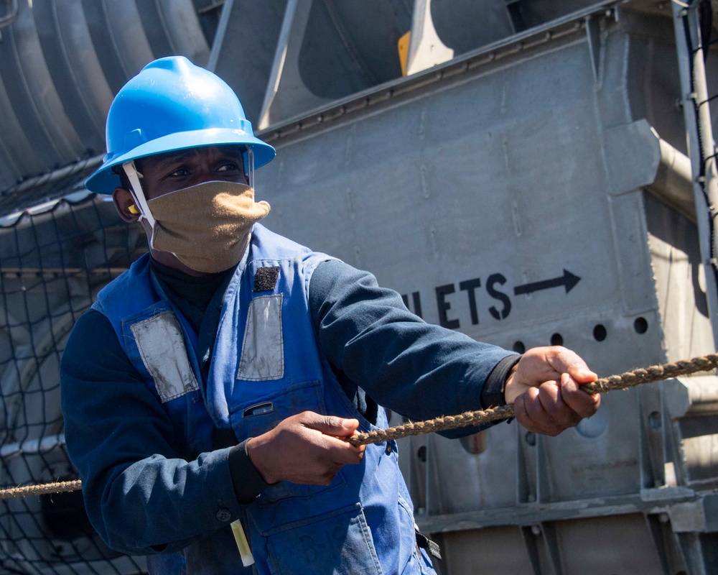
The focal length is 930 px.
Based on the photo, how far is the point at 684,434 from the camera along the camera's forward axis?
366 cm

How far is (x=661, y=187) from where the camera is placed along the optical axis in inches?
153

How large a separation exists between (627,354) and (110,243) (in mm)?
4108

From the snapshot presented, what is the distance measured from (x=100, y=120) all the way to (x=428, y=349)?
6.74 metres

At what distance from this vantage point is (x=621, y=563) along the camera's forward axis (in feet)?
12.4

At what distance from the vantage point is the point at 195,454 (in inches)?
87.3

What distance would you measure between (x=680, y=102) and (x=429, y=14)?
1503mm

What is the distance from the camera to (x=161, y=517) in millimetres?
1995

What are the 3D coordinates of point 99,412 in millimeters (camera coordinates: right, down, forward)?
(-604, 292, 2172)

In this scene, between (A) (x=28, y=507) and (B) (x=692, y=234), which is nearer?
(B) (x=692, y=234)

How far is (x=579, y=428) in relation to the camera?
394cm

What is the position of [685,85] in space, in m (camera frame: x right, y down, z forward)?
(1.36, -0.84, 3.89)

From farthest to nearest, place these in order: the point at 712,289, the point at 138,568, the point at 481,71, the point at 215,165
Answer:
the point at 138,568 → the point at 481,71 → the point at 712,289 → the point at 215,165

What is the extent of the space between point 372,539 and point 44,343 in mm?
5322

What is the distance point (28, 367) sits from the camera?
687 cm

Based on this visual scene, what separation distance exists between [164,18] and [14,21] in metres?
1.34

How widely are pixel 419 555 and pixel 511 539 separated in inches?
77.2

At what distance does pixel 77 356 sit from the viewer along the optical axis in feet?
7.48

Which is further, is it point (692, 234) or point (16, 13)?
point (16, 13)

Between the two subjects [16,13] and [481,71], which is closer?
[481,71]

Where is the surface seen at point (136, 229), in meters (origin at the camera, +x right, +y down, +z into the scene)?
(-1.58, -0.41, 6.62)

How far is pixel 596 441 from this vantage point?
153 inches

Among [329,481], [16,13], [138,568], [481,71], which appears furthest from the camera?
[16,13]
